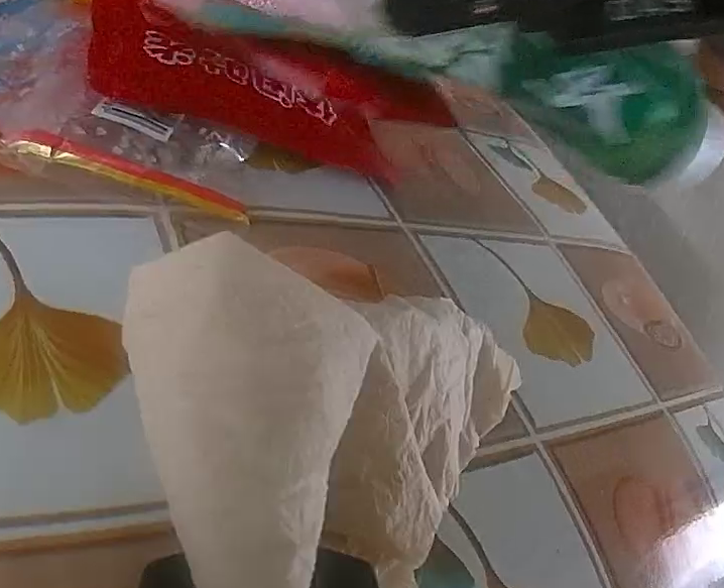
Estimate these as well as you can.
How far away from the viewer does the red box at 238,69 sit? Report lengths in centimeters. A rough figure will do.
From where the picture was taken, the red box at 238,69 is about 21 centimeters away.
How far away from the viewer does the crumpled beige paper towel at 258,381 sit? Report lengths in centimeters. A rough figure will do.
From where the picture was taken, the crumpled beige paper towel at 258,381 is about 9 centimeters away.
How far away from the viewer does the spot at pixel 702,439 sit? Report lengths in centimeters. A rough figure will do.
From where the picture was taken, the spot at pixel 702,439 is about 26 centimeters away.
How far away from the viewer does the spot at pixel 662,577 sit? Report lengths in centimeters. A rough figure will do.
From where the picture was taken, the spot at pixel 662,577 is about 18 centimeters away.
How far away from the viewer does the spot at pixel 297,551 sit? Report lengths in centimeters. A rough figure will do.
From where the picture was taken, the spot at pixel 297,551 is about 8 centimeters away.
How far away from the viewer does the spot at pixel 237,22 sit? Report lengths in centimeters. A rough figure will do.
From where the picture was taken, the spot at pixel 237,22 is about 20 centimeters away.
